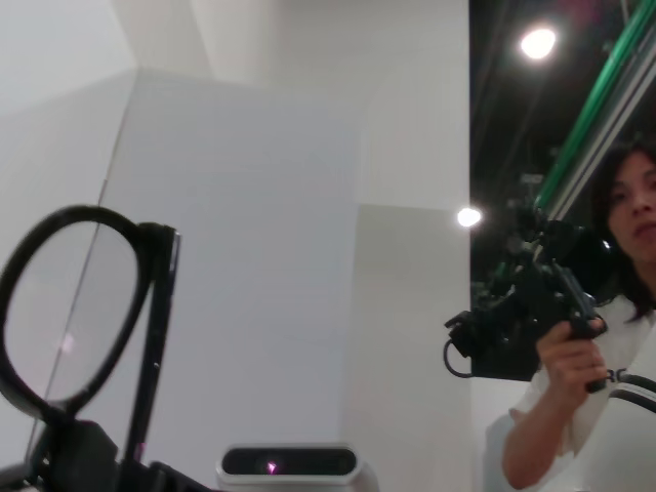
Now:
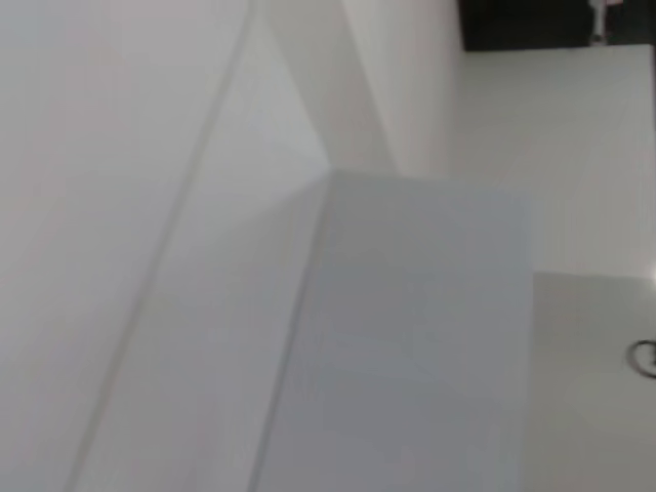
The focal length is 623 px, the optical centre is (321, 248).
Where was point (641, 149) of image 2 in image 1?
[453, 86]
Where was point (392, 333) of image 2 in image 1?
[208, 255]
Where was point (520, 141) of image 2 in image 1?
[342, 72]
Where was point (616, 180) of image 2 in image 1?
[430, 116]
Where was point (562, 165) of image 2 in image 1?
[381, 98]
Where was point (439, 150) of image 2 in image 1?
[261, 73]
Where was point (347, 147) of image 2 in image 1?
[157, 45]
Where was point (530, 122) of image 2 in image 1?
[352, 53]
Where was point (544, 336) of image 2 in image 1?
[362, 266]
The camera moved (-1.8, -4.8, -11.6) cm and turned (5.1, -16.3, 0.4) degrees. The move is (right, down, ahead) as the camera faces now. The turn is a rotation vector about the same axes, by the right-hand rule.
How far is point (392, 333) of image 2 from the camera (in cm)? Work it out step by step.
In image 1: (208, 255)
Lens distortion: small
Corrected for the turn = (208, 255) rotated by (-5.1, 16.3, -0.4) degrees = (387, 311)
Shift in y = 311 - 333 = -22 px
Pixels from centre = 311 - 248 = 63 px
Depth = (focal length · move down - pixels from centre · move ahead) / shift = (623 · (-4.8) - 63 · (-11.6)) / (-22) = (-2990.4 - (-730.8)) / (-22) = -2259.6 / (-22) = 102.7 cm
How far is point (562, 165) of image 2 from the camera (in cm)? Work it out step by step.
In image 1: (381, 98)
Lens distortion: small
Corrected for the turn = (381, 98) rotated by (-5.1, 16.3, -0.4) degrees = (566, 146)
Shift in y = 146 - 165 = -19 px
Pixels from centre = 146 - 248 = -102 px
Depth = (focal length · move down - pixels from centre · move ahead) / shift = (623 · (-4.8) - (-102) · (-11.6)) / (-19) = (-2990.4 - 1183.2) / (-19) = -4173.6 / (-19) = 219.7 cm
